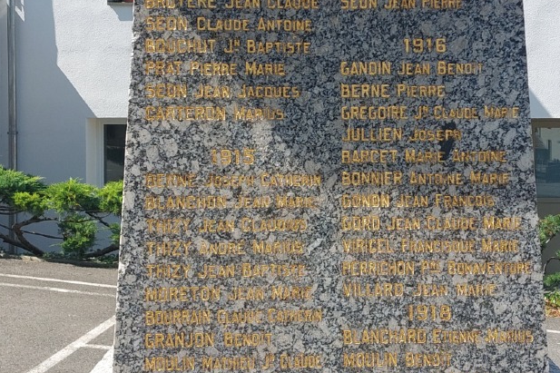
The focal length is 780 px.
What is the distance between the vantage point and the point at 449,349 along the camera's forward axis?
3.33 meters

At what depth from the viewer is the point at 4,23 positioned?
483 inches

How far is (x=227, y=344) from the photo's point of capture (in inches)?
132

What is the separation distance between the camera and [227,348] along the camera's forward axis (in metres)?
3.36

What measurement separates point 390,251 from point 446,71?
82 centimetres

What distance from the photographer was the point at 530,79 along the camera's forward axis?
11046 millimetres

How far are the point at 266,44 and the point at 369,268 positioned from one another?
1.06m

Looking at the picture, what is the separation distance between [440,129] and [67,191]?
7.54 metres

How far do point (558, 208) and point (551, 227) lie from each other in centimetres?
133

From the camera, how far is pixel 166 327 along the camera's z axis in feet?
11.0

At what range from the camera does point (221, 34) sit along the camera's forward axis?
11.0 feet

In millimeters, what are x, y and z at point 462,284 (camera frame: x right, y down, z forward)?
(786, 423, 3332)

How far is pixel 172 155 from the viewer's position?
335cm

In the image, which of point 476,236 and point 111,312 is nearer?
point 476,236

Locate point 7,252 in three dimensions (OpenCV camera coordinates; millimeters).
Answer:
(-3630, 876, 10834)

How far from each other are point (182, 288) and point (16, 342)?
13.7ft

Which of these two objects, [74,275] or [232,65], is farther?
[74,275]

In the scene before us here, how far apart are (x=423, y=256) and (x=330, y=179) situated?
520 millimetres

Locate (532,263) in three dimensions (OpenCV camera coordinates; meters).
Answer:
(1.09, 0.34, 3.32)

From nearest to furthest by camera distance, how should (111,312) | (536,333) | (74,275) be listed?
(536,333) → (111,312) → (74,275)

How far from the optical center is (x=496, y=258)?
3.32m

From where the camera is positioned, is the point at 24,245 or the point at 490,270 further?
the point at 24,245

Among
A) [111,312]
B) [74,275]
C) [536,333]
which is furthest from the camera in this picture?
[74,275]
